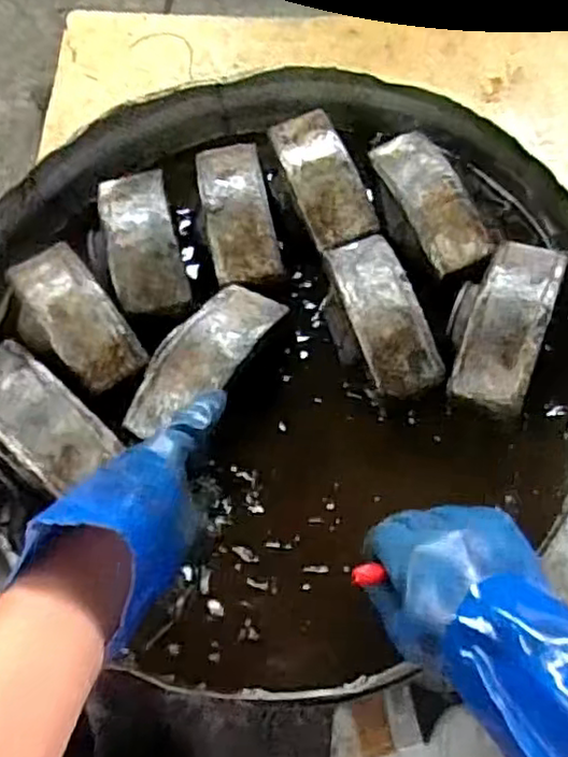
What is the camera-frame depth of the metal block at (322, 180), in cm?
65.9
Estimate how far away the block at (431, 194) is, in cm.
63.8
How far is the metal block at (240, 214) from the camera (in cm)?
64.7
